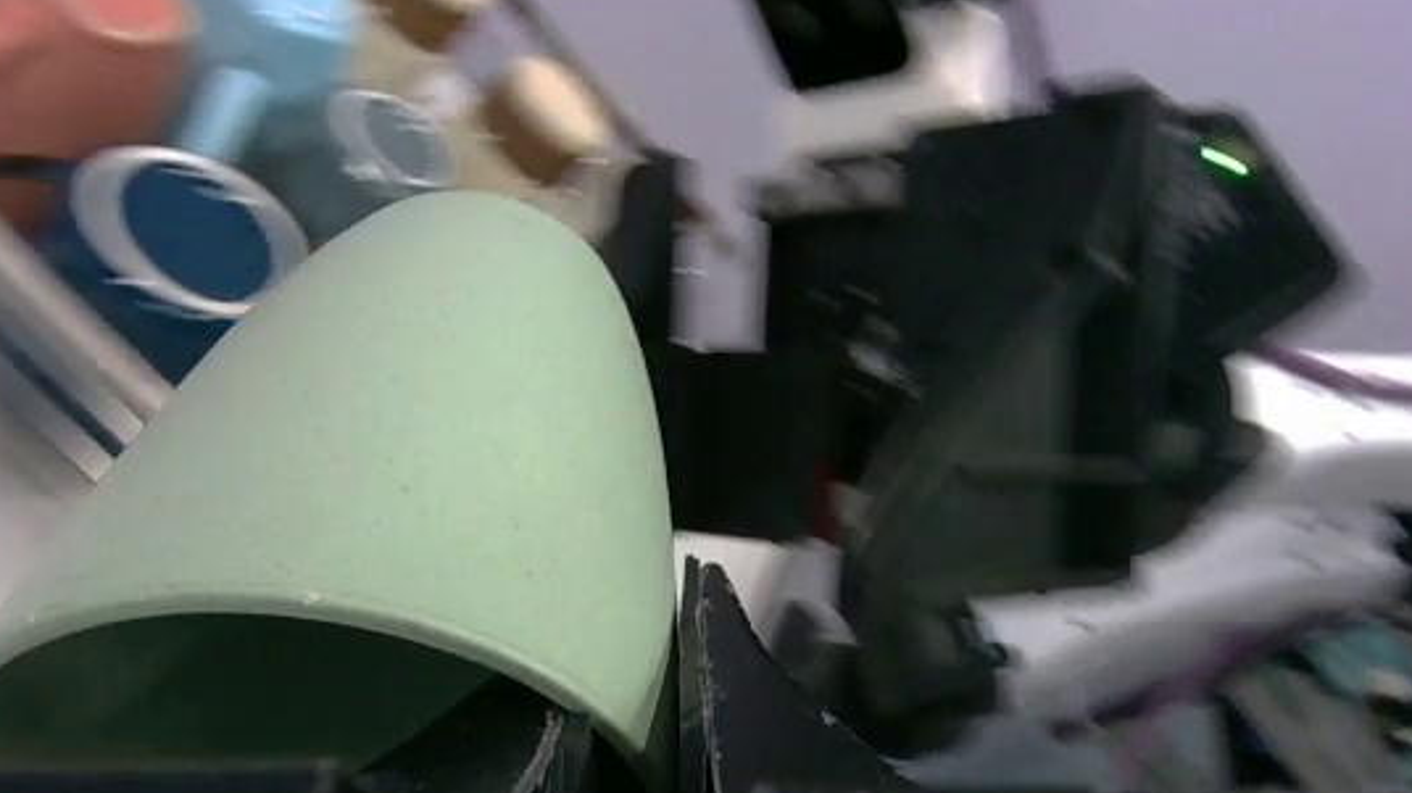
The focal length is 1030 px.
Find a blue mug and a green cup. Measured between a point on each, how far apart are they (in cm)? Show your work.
Blue mug: at (356, 151), depth ≈ 37.9 cm
Green cup: at (399, 504), depth ≈ 9.2 cm
Offset across the image ≈ 15.6 cm
Depth offset = 37.9 - 9.2 = 28.7 cm
Distance = √(offset across the image² + depth offset²) = √(15.6² + 28.7²) = 32.7 cm
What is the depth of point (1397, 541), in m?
0.47
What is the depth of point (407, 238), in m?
0.14
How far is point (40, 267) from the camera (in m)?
0.32
